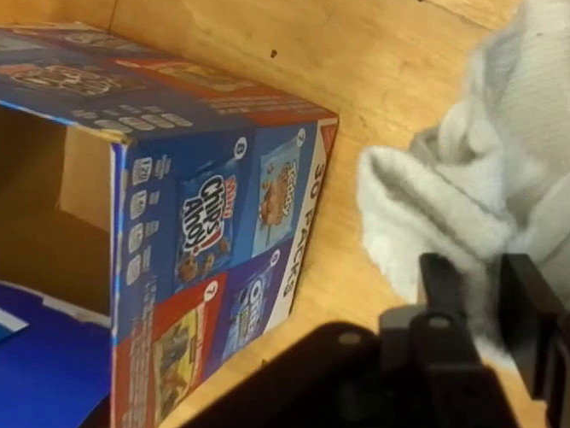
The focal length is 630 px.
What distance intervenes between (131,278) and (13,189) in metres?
0.30

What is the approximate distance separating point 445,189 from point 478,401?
0.08 meters

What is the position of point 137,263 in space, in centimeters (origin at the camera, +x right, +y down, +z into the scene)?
(-6.1, 2.1, 27.3)

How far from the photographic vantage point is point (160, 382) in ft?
1.08

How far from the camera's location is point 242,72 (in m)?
0.47

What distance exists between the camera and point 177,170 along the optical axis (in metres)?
0.28

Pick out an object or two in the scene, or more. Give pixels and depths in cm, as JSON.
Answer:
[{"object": "box", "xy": [215, 241], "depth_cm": 33.5}]

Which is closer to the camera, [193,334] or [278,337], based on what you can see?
[193,334]

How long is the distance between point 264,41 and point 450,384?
395 mm

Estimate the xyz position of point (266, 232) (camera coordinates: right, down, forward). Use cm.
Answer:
(-1.0, 1.1, 38.8)

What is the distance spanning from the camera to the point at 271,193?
0.38m

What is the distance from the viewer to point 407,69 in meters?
0.41

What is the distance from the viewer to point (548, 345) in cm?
12.9

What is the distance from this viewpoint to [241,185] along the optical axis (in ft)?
1.11

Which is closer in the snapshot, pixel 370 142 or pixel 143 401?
pixel 143 401

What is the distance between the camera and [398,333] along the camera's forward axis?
0.417 feet

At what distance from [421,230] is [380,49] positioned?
282 mm

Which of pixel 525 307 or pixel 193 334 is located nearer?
pixel 525 307
